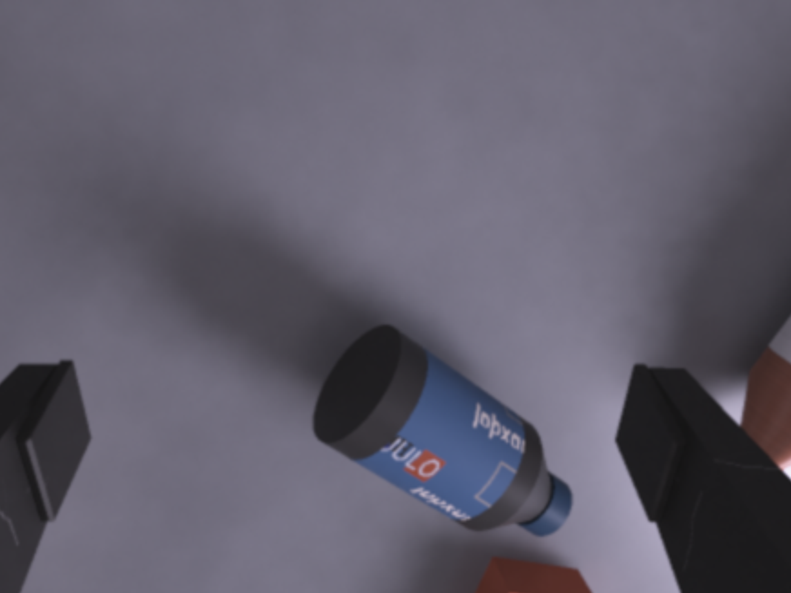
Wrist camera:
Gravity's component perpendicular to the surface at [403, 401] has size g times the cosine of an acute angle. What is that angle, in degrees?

Approximately 27 deg.

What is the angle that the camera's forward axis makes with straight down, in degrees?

Approximately 26 deg.

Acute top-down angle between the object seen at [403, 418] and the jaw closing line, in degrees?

Approximately 39 deg.

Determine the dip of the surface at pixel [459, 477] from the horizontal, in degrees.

Approximately 1 deg.

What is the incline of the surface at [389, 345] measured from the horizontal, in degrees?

Approximately 90 deg.

